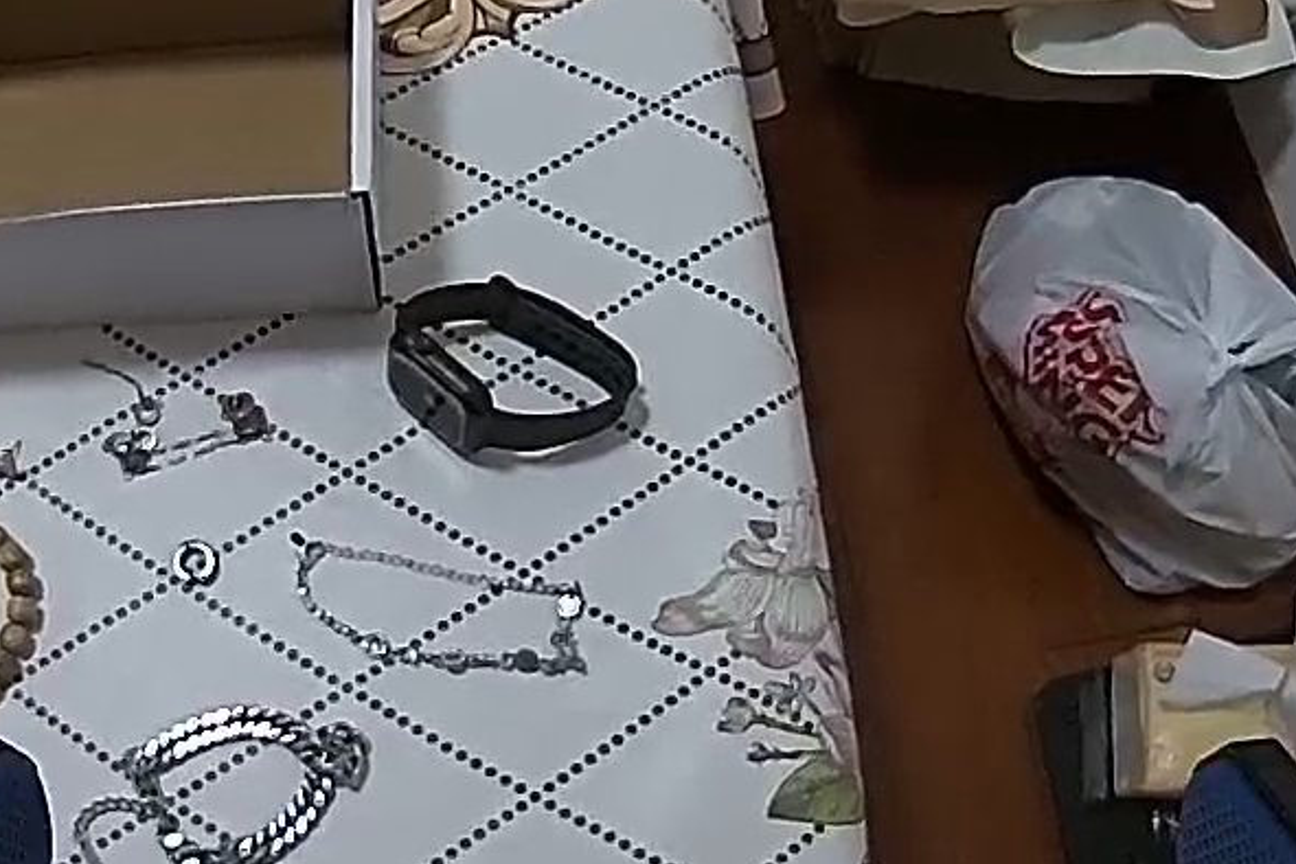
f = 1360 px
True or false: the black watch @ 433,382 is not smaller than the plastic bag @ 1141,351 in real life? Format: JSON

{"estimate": "false"}

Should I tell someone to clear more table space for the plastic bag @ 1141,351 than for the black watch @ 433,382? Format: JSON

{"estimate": "yes"}

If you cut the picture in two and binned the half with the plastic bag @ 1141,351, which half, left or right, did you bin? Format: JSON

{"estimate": "right"}

